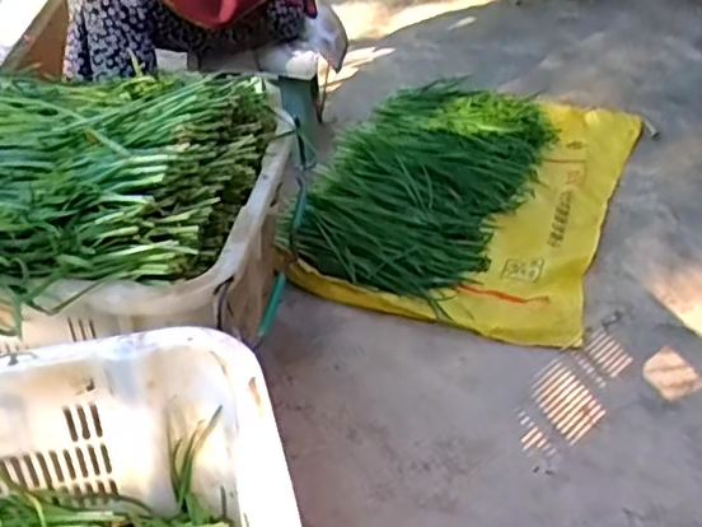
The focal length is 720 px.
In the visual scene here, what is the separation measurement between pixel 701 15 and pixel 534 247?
1.258 metres

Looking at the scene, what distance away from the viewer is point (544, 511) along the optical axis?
34.71 inches

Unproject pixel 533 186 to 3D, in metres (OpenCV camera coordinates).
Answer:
(0.362, -0.153, 1.434)

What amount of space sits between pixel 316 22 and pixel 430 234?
0.541 meters

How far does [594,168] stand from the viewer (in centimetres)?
152.7

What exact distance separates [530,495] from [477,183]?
650mm

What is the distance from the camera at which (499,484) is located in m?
0.910

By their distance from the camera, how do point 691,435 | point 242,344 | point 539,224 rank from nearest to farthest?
1. point 242,344
2. point 691,435
3. point 539,224

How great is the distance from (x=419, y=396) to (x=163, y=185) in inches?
19.48

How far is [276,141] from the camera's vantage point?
0.933 meters

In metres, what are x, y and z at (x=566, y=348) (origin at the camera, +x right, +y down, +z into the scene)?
(0.330, 0.129, 1.106)

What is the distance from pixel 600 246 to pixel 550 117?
48.2 centimetres

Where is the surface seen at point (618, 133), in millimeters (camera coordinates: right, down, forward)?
(600, -292, 1619)

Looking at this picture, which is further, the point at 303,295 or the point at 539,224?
the point at 539,224

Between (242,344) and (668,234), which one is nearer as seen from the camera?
(242,344)

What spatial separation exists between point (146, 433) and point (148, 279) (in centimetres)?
14.5

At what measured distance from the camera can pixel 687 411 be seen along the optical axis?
1009mm

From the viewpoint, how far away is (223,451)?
67.1cm

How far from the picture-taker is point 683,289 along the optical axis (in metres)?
1.218

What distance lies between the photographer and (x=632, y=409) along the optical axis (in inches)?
40.09

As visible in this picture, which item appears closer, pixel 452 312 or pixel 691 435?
pixel 691 435

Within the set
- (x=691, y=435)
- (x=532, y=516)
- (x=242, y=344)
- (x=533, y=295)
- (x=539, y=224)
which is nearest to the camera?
(x=242, y=344)

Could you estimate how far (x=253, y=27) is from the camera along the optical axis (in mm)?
1323
